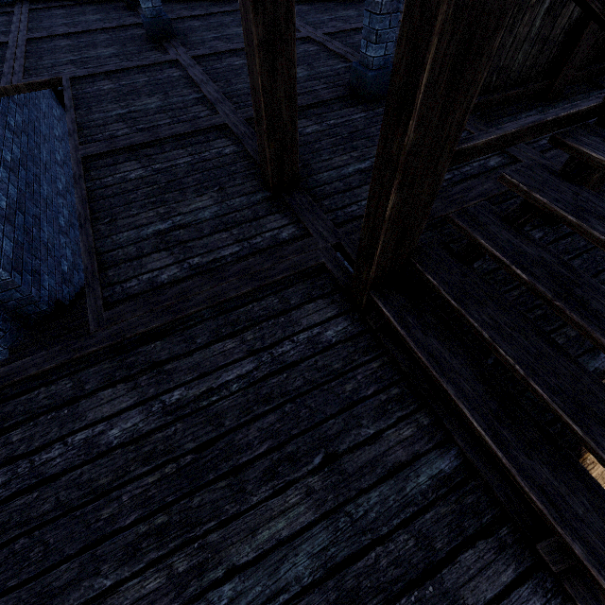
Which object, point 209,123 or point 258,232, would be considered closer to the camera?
point 258,232

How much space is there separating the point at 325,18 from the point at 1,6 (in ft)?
31.0

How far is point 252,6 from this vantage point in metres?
2.14

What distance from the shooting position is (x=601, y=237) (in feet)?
5.52

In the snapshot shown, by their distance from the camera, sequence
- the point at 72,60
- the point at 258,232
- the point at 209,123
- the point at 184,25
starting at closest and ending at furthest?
the point at 258,232 < the point at 209,123 < the point at 72,60 < the point at 184,25

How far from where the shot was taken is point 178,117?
4.57 m

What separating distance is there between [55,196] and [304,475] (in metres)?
8.40

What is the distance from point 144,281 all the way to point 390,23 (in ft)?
15.5

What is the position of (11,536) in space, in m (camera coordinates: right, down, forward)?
(-1.62, 1.31, 1.69)

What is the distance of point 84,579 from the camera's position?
1577mm

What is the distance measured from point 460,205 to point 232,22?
8067mm

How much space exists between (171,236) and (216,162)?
1390 mm

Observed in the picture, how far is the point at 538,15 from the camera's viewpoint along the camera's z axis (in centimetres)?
367

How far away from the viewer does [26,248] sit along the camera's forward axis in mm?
4871

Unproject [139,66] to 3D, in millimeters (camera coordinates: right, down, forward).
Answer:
(-3119, -4511, 5785)

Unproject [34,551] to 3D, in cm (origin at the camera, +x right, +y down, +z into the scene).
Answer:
(-146, 136, 165)

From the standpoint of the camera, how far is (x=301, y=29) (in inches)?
274

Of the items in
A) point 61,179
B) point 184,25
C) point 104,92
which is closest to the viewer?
point 104,92

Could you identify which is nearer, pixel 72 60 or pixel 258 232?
pixel 258 232

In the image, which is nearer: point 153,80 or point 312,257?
point 312,257

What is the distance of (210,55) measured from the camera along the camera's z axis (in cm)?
614

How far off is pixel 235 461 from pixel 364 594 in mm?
944

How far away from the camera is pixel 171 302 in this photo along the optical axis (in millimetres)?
2559
